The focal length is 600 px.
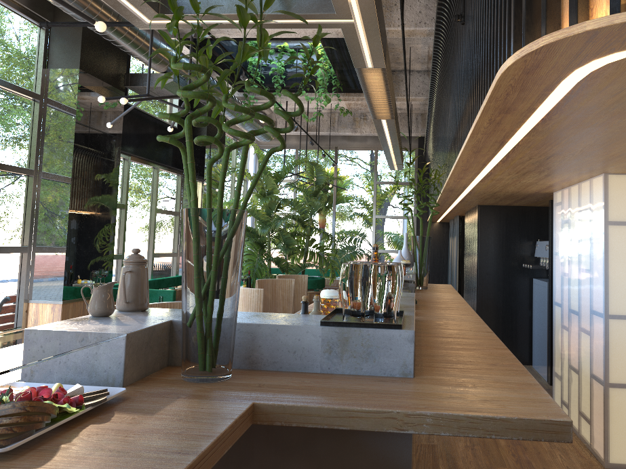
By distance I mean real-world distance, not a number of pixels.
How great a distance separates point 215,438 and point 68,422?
0.36 metres

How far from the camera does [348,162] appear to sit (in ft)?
47.3

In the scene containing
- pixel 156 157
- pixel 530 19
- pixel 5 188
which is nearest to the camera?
pixel 530 19

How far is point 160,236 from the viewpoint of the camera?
32.8ft

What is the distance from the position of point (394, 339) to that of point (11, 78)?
5.75m

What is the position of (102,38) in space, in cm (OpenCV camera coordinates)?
(-244, -228, 705)

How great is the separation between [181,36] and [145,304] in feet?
19.4

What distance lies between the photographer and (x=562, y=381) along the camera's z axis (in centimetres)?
527

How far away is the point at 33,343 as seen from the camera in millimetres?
1602

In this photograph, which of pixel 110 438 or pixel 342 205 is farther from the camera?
pixel 342 205

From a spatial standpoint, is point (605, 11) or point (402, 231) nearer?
point (605, 11)

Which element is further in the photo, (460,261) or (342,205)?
(342,205)

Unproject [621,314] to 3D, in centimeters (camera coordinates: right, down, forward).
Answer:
(214, 56, 408)

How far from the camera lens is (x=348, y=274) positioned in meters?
2.06

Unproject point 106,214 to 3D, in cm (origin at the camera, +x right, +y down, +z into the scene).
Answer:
(-245, -25, 740)

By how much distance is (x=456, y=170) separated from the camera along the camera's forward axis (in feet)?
14.0

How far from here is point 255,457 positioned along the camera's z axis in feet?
6.73

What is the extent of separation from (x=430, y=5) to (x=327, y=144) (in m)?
7.78

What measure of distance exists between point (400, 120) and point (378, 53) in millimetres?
11055

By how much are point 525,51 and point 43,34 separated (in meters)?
6.34

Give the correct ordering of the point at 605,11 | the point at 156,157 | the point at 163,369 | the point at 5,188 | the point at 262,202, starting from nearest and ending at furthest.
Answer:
the point at 605,11, the point at 163,369, the point at 5,188, the point at 156,157, the point at 262,202

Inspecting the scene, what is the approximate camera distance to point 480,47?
2.82 metres

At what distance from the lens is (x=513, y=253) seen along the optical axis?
7.64m
